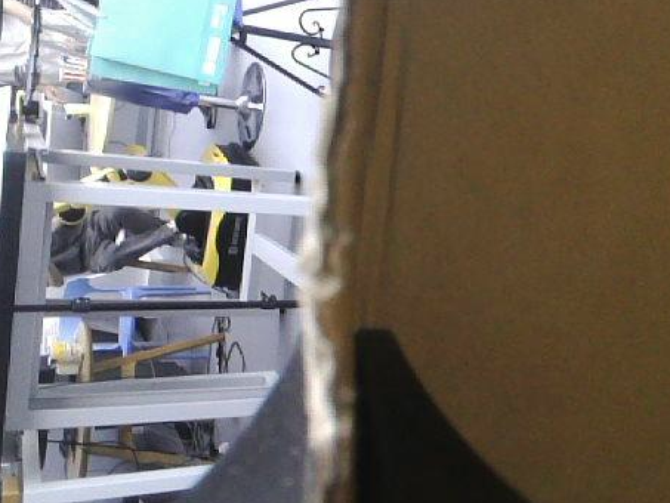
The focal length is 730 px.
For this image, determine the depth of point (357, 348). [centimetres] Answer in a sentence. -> Relative to the camera, point (357, 348) sits at a depth of 10.9 cm.
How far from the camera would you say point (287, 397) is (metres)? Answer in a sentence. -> The camera is separated from point (287, 397) by 0.095 m.
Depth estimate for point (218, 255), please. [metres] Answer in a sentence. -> Point (218, 255) is at a depth of 3.803 m.
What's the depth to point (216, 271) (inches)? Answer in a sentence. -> The camera sees point (216, 271) at a depth of 150.0 in.
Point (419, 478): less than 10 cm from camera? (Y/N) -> Y
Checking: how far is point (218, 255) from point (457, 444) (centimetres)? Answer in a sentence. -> The distance of point (218, 255) from point (457, 444) is about 376.9 cm.
